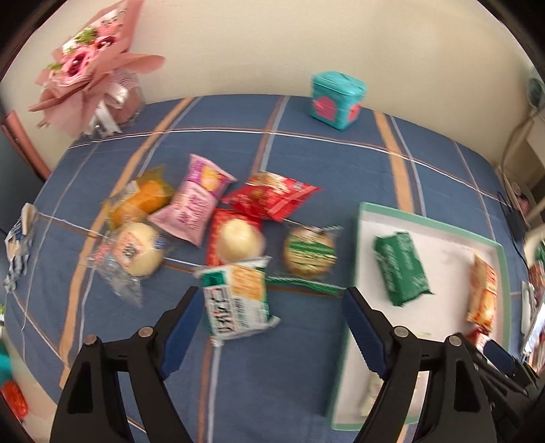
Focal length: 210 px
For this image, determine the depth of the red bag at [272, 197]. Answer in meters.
I'd say 0.193 meters.
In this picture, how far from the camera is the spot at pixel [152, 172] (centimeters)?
I'd estimate 22.8 centimeters.
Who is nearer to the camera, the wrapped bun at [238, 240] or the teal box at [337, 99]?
The wrapped bun is nearer the lens.
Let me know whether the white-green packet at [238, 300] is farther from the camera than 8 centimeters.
yes
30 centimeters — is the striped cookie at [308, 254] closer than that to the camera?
yes
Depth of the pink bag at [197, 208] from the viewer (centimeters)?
About 21.7 centimeters.
